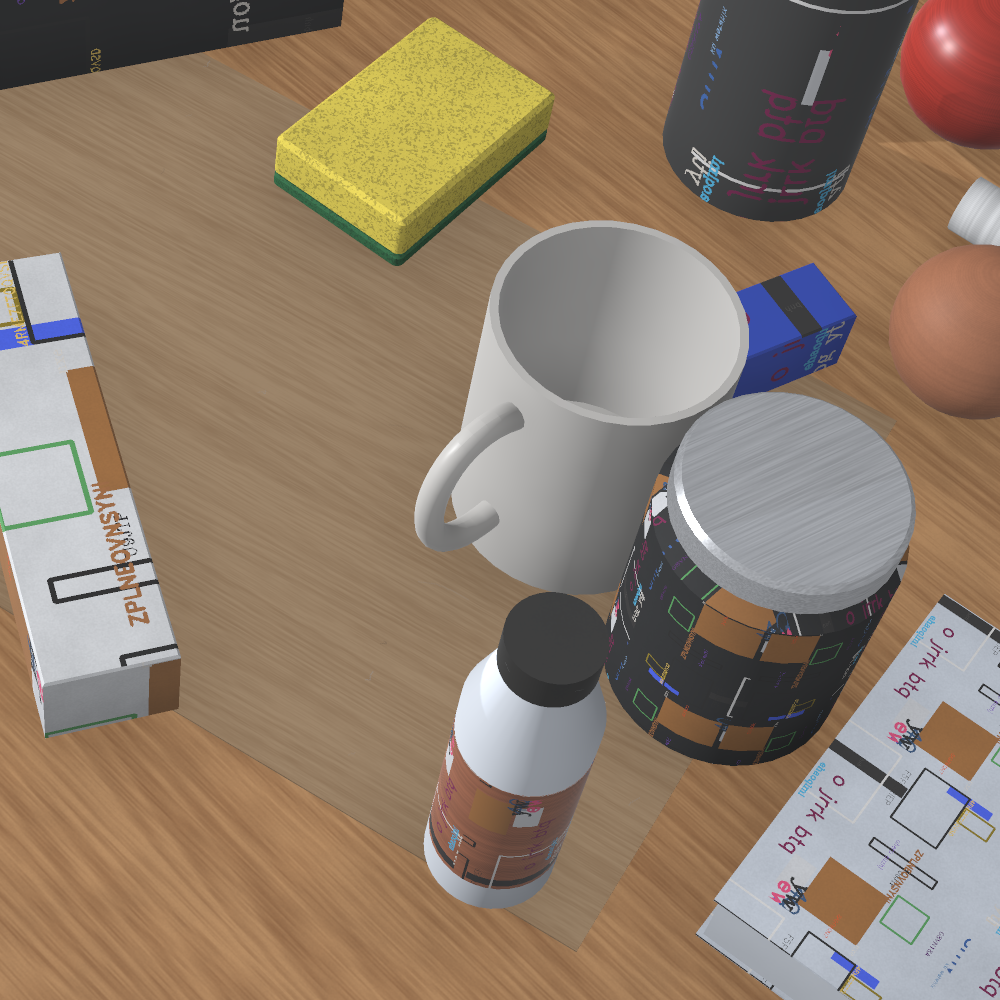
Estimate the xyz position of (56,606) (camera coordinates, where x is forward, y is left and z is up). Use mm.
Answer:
(700, 143, -34)

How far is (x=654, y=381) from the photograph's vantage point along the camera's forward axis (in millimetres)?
793

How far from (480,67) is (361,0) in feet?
0.272

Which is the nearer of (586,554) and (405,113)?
(586,554)

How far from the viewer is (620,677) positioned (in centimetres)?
73.7

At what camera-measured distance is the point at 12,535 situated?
0.713 m

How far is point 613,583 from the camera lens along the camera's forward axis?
77.3 centimetres

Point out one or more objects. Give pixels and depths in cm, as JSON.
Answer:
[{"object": "bottle", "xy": [519, 753], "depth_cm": 62.1}, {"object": "jar", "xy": [758, 577], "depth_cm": 65.4}]

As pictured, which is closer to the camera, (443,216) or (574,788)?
(574,788)

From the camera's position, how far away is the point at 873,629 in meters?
0.695

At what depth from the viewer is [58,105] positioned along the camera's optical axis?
873 mm

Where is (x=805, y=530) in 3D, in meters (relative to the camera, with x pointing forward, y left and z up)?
(0.666, -0.093, -0.009)

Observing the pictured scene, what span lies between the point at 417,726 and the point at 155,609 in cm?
9.8

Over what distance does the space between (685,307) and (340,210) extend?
0.163m

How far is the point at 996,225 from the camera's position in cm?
88.2

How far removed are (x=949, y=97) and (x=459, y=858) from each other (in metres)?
0.403

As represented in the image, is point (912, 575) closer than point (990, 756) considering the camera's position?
No

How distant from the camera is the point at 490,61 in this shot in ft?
2.904
